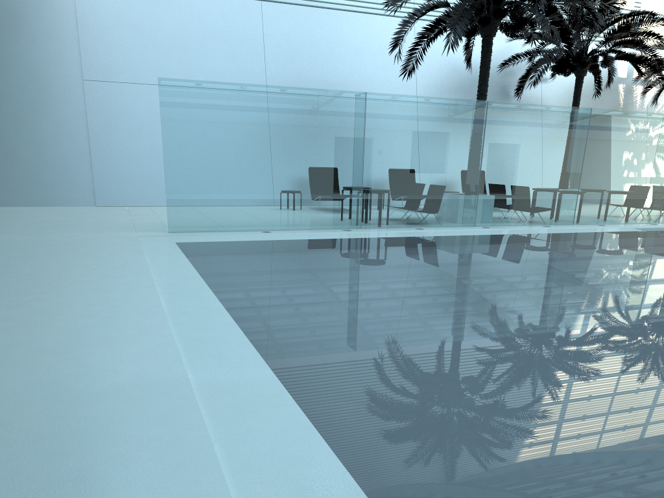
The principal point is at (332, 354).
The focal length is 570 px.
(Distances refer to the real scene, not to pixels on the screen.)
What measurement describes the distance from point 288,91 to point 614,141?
320 inches

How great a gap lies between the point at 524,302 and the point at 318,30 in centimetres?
1447

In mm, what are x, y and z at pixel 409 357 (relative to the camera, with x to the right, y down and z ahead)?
(597, 26, 4357)

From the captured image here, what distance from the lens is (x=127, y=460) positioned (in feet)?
8.88

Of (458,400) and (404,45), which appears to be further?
(404,45)

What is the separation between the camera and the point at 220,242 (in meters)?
9.87

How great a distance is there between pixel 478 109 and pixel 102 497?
12.0 metres

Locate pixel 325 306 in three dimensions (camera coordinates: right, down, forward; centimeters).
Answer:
(-7, -49, 581)

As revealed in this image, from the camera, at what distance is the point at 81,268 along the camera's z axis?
23.5ft

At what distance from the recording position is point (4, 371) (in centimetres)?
375

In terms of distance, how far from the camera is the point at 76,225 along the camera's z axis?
11.4 metres

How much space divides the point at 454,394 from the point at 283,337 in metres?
1.67

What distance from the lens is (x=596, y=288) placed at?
23.0 ft

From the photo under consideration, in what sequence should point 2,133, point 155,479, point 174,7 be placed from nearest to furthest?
point 155,479 < point 2,133 < point 174,7

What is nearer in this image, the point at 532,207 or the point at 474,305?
the point at 474,305

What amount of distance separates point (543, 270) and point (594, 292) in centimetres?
136

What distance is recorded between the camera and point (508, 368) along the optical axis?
4176mm

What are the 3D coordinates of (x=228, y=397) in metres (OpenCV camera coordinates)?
(-0.64, 0.27, 3.50)

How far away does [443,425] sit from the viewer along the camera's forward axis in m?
3.26

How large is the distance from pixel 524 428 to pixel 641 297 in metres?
4.28

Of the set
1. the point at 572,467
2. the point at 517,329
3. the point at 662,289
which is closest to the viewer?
the point at 572,467

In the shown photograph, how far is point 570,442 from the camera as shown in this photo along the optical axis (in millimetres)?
3090
